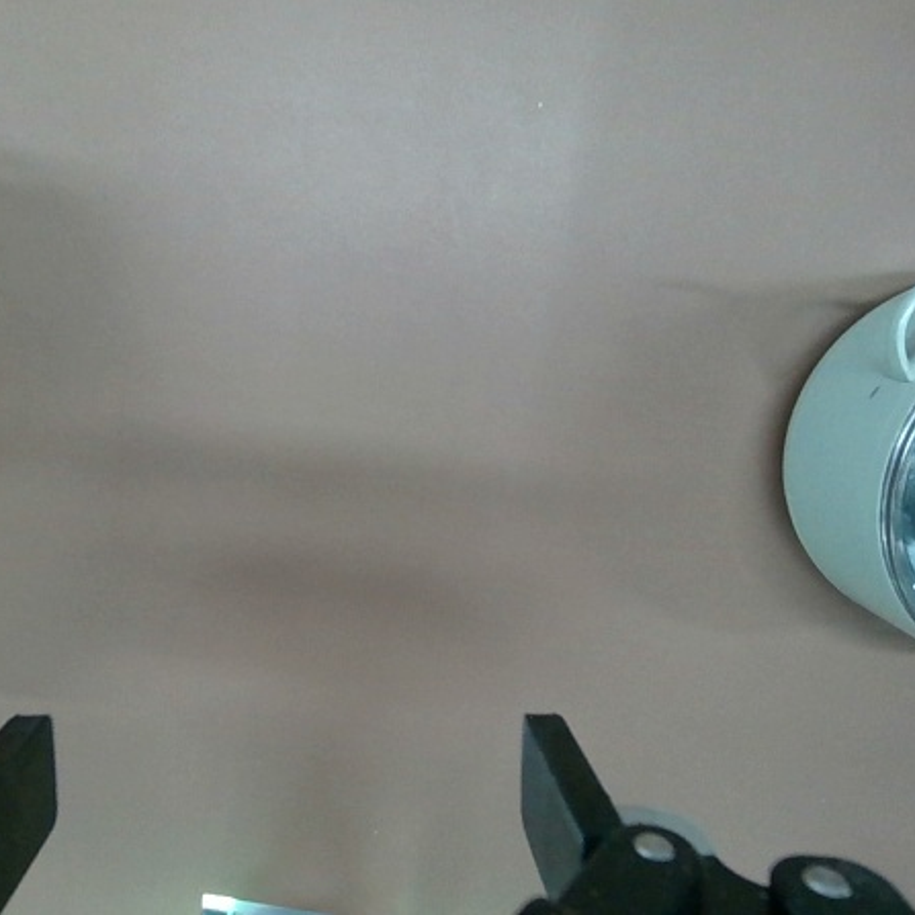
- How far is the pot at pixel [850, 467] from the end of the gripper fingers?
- Around 440 mm to the pot at pixel [850, 467].
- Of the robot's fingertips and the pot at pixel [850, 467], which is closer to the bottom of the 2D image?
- The robot's fingertips are closer to the bottom edge than the pot at pixel [850, 467].
